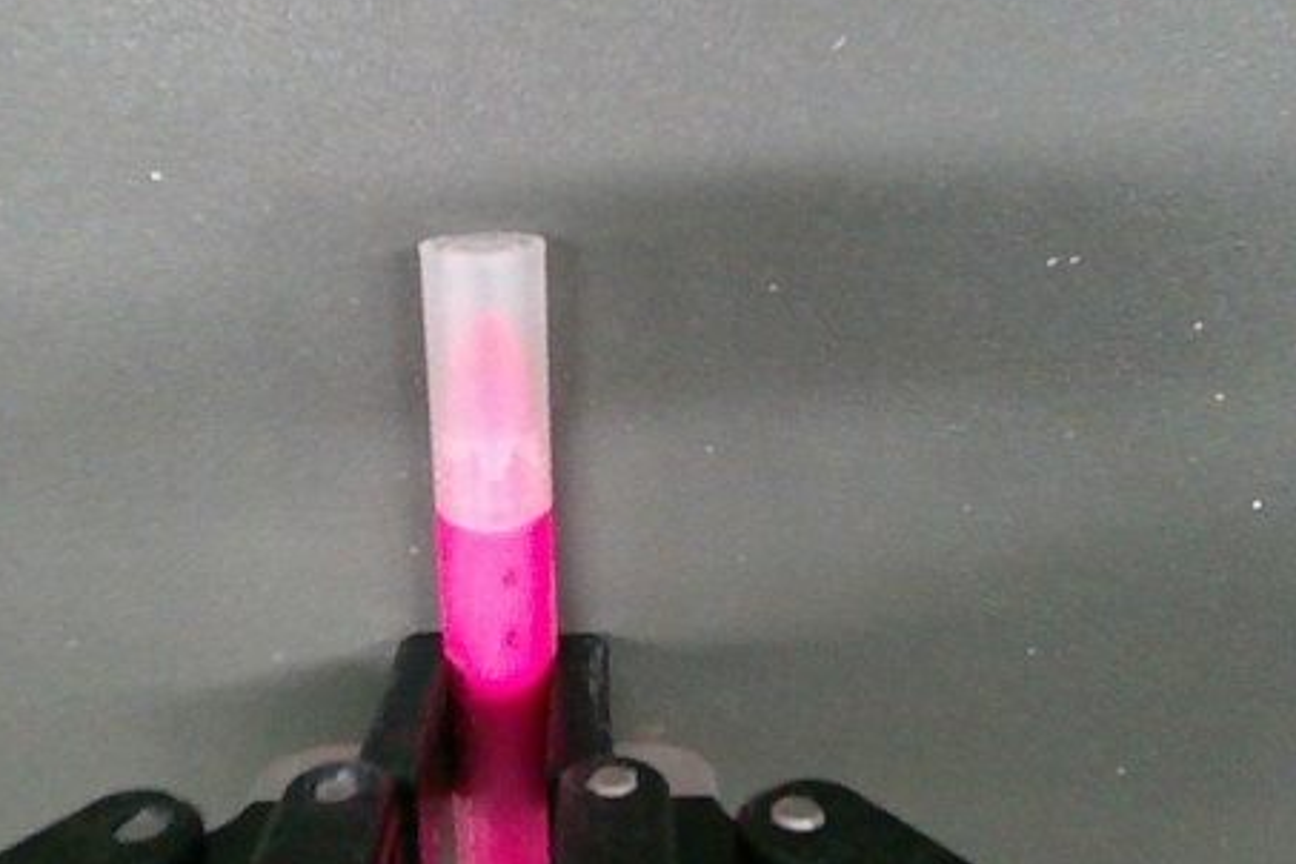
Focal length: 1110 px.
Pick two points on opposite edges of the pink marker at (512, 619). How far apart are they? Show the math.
Physical size ≈ 1.5 cm
Edge pixels: (444, 623), (556, 617)
Size in the image = √((556 - 444)² + (623 - 617)²) = 112 px
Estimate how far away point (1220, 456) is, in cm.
15.1
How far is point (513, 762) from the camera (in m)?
0.15
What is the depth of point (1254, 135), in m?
0.14
